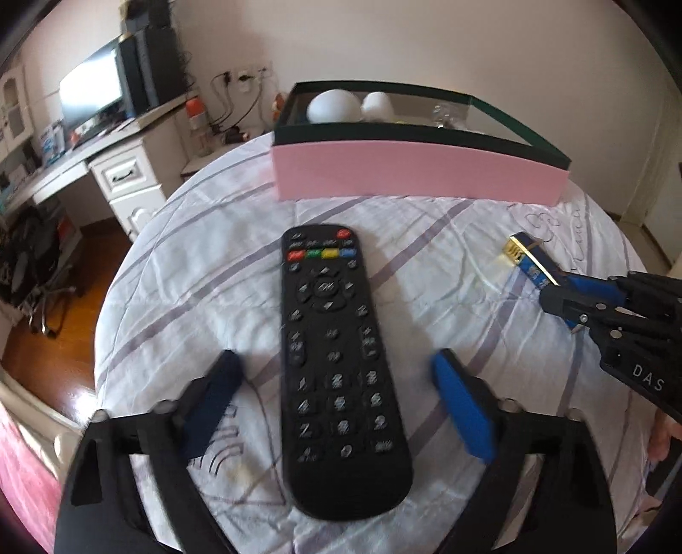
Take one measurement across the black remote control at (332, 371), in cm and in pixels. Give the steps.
Real span ~ 4.0 cm
Edges: (282, 379), (387, 364)
Span in pixels = sqrt((387 - 282)**2 + (379 - 364)**2) = 106 px
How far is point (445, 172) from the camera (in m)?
0.176
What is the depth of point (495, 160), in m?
0.165
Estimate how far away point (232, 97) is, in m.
0.935
